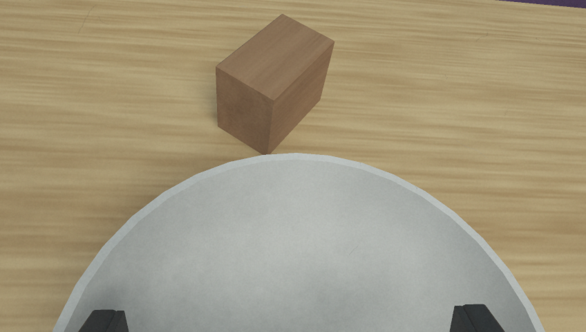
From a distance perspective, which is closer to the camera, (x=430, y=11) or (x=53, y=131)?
(x=53, y=131)

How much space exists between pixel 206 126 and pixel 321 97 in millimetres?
71

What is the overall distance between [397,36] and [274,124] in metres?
0.143

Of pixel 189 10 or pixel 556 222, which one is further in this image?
pixel 189 10

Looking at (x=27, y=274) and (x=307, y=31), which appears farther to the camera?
(x=307, y=31)

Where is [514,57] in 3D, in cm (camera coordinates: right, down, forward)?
(15.7, -7.7, 29.6)

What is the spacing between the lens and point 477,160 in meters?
0.237

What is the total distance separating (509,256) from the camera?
20.4 centimetres

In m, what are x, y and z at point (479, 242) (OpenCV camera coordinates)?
(0.065, 0.027, 0.146)

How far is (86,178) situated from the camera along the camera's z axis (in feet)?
0.656

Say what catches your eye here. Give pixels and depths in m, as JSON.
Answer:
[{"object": "block", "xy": [271, 83], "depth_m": 0.188}]

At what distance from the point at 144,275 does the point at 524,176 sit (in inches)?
8.06

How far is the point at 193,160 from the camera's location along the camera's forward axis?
213 mm

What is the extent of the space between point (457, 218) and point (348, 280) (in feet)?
0.173

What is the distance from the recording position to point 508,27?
1.042 feet

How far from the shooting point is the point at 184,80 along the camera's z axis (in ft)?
0.802

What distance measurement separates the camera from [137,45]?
256mm

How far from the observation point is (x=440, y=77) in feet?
0.900
